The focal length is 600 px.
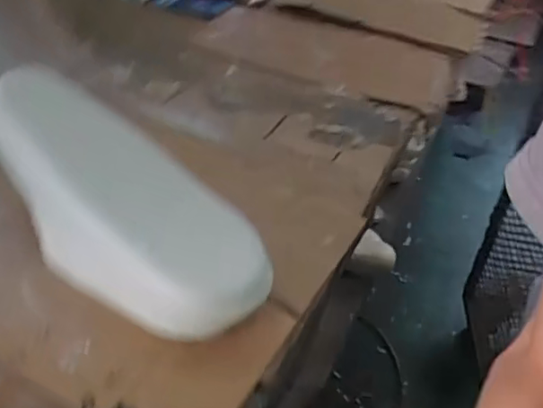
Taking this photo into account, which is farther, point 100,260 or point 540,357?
point 100,260

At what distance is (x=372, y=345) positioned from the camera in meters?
1.748

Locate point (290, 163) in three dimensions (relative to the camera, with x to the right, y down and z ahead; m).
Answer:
(0.035, -0.076, 1.110)

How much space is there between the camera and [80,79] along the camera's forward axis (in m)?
1.275

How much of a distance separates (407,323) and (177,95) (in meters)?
0.997

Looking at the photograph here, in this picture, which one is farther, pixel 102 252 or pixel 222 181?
pixel 222 181

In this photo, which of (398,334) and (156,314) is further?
(398,334)

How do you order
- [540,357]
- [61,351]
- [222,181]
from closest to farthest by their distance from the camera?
1. [540,357]
2. [61,351]
3. [222,181]

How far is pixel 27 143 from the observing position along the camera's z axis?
0.770 metres

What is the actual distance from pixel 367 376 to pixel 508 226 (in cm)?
55.5

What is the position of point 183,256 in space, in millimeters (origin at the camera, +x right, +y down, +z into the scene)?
(-116, 70, 791)

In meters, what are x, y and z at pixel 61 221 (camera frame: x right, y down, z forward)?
(-0.277, 0.023, 0.788)

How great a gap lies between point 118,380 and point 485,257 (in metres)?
1.125

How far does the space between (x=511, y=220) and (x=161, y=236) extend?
106.4 centimetres

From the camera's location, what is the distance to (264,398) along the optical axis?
2.598 feet

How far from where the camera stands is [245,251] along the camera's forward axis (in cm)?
80.6

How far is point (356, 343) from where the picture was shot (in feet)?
5.708

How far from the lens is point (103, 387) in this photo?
73.8 centimetres

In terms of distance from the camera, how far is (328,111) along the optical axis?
4.392ft

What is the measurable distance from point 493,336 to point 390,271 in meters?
0.354

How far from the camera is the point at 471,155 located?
2451 millimetres

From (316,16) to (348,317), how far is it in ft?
2.941

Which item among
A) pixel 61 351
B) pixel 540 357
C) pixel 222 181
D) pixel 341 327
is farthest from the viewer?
pixel 341 327
